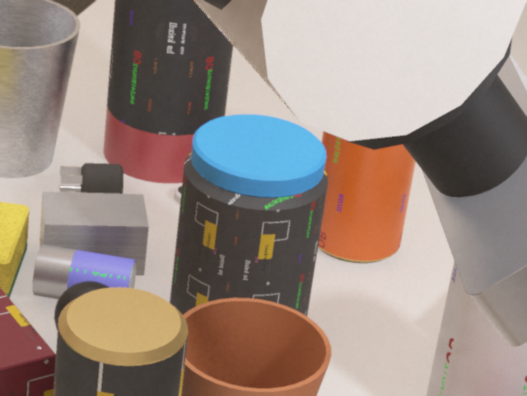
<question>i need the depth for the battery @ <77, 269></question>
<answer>around 104.0 centimetres</answer>
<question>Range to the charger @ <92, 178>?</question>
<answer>around 115.5 centimetres</answer>
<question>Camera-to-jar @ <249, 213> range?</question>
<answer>around 97.2 centimetres</answer>
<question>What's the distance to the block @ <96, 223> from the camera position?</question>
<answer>around 107.2 centimetres</answer>
